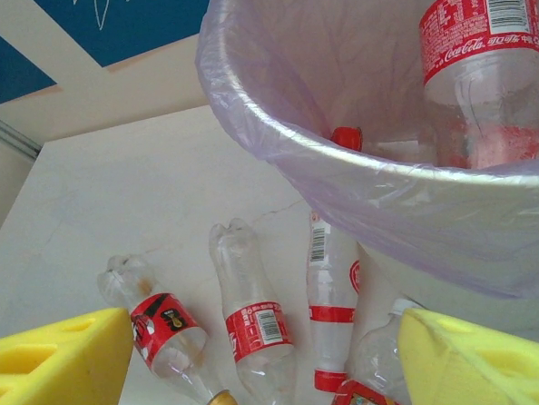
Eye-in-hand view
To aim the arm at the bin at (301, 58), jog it 2.7 cm right and 4.7 cm up.
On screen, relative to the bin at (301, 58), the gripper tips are lower.
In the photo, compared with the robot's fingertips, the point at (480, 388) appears lower.
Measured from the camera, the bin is 26.3 cm away.
